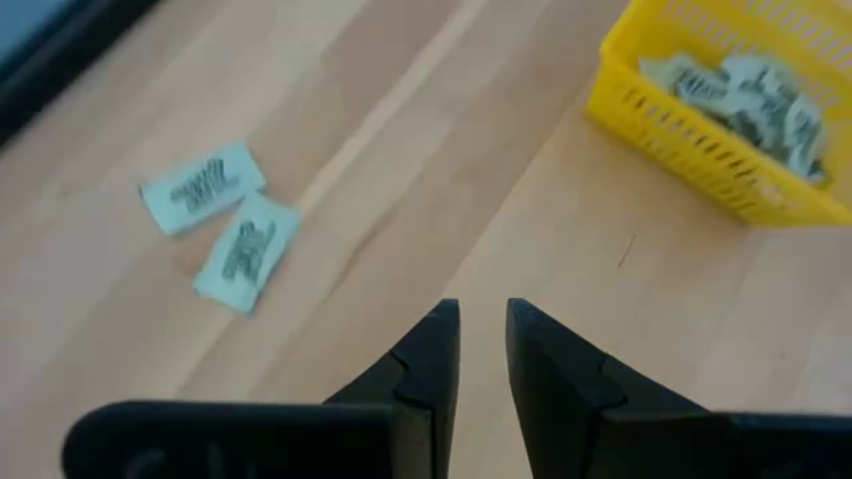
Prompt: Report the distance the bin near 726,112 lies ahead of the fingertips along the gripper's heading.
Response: 0.156 metres

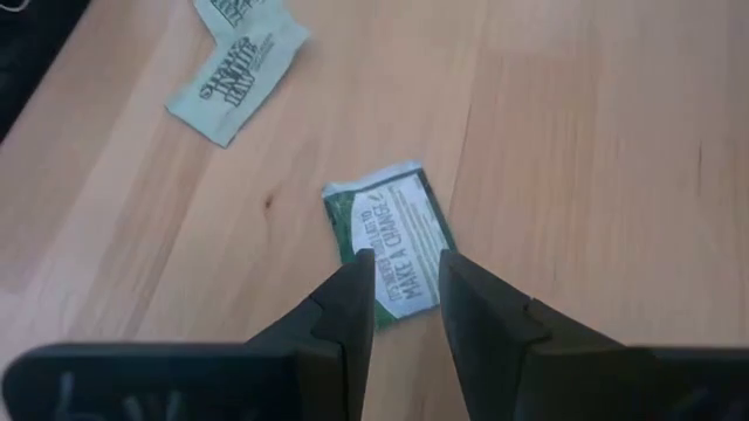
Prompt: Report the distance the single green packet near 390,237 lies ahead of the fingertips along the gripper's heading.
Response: 0.020 metres

